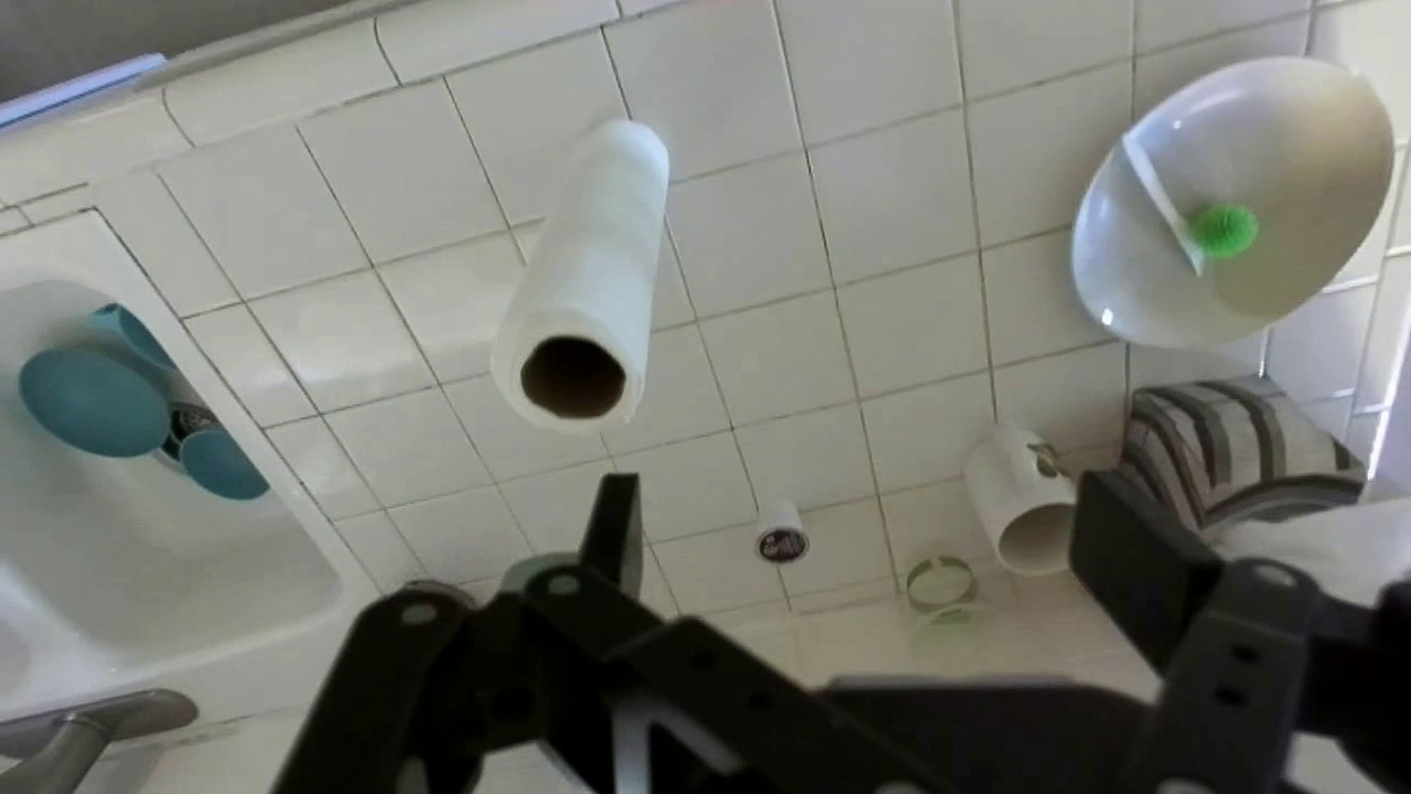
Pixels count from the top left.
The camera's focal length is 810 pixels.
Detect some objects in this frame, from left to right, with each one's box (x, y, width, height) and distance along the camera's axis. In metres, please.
- white sink: [0, 212, 376, 511], 0.950 m
- metal faucet: [0, 690, 198, 104], 0.909 m
- teal bowl: [19, 348, 150, 110], 0.871 m
- teal bowl: [180, 426, 89, 75], 0.917 m
- white paper towel roll: [492, 120, 177, 313], 0.390 m
- white paper towel roll: [965, 425, 111, 151], 0.648 m
- striped cloth: [1118, 376, 248, 158], 0.643 m
- green dish brush: [1188, 204, 71, 55], 0.582 m

